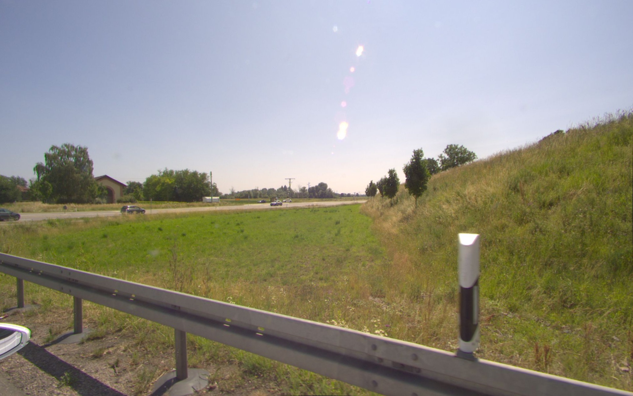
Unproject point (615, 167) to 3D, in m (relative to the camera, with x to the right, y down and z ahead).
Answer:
(11.03, -1.29, 11.95)

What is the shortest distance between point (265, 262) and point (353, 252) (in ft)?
20.8

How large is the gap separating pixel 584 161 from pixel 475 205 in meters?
4.74

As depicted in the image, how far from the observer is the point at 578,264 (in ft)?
30.9

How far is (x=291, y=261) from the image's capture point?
59.9 ft

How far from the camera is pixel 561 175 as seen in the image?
14491mm

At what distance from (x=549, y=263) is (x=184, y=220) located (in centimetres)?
4635

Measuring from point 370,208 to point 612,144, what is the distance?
4611 centimetres

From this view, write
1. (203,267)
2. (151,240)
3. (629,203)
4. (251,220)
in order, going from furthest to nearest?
(251,220) > (151,240) > (203,267) > (629,203)

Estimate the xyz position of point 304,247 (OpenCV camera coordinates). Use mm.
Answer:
(-915, 3025, 23215)

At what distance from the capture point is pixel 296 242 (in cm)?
2548

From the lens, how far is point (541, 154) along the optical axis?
1839cm

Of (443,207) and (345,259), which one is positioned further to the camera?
(443,207)

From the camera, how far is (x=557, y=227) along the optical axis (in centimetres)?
1114

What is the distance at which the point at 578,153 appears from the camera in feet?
50.1

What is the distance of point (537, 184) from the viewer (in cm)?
1439

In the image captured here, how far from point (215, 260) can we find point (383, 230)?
42.8 ft

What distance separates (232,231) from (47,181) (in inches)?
2453

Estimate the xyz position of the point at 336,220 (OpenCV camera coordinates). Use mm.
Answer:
(2727, 2311, 46326)

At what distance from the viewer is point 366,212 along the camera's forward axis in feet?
179

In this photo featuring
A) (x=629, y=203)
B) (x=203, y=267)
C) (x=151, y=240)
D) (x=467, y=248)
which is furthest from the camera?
(x=151, y=240)

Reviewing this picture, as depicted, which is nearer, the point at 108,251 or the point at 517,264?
the point at 517,264

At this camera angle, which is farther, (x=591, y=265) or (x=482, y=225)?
(x=482, y=225)
